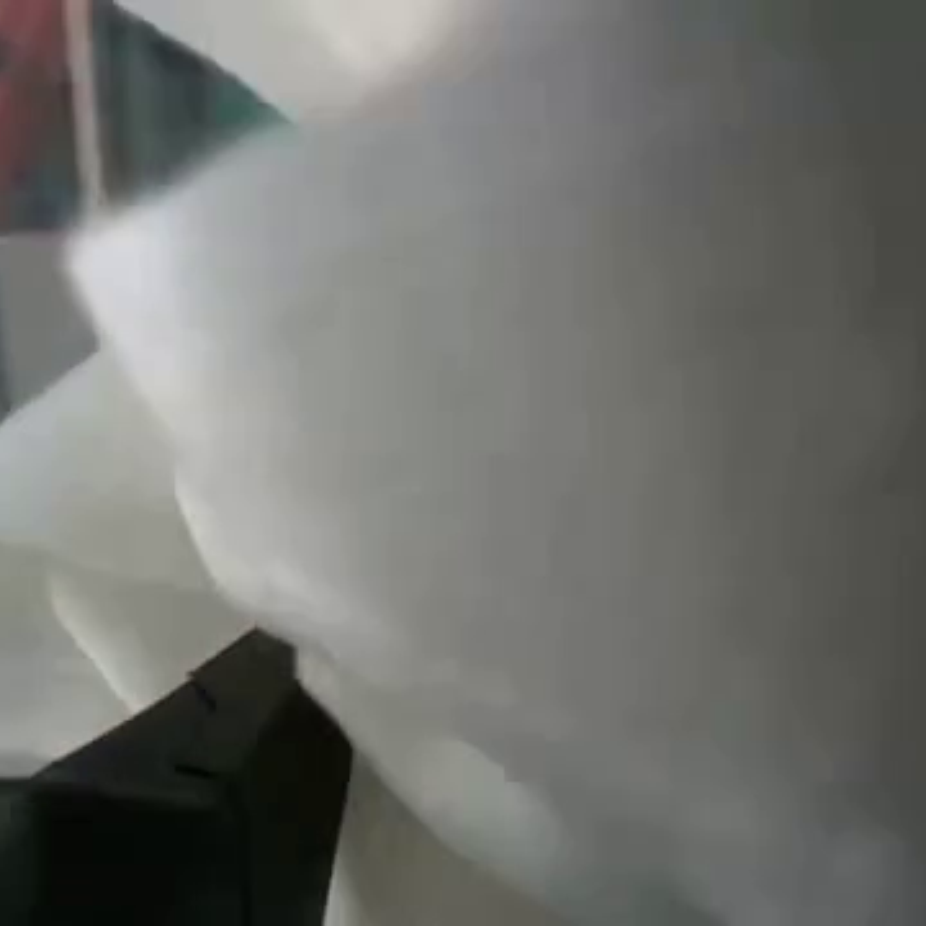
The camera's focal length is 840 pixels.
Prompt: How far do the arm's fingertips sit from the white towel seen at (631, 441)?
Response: 2.9 centimeters

